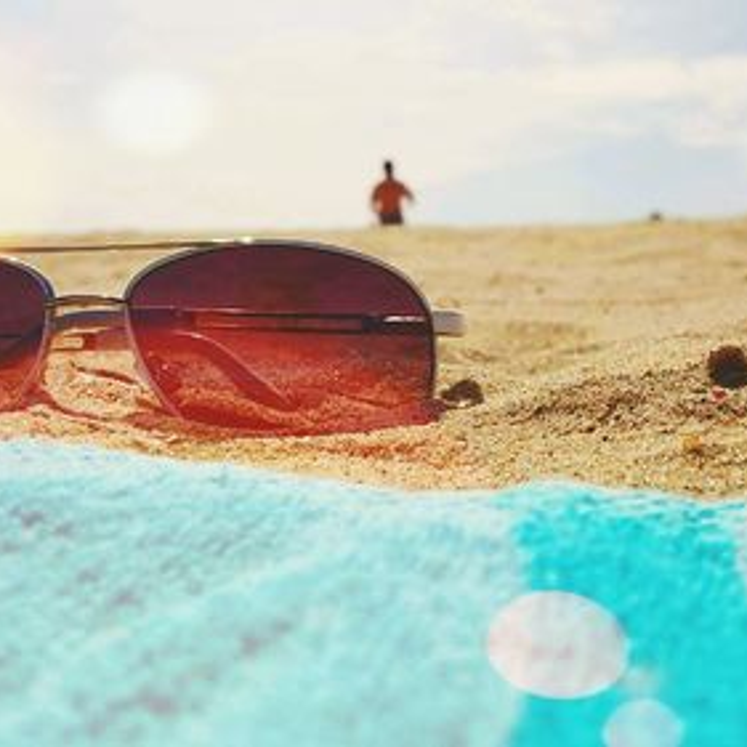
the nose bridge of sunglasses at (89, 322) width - 1.5 cm.
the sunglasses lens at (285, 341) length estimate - 6.6 cm.
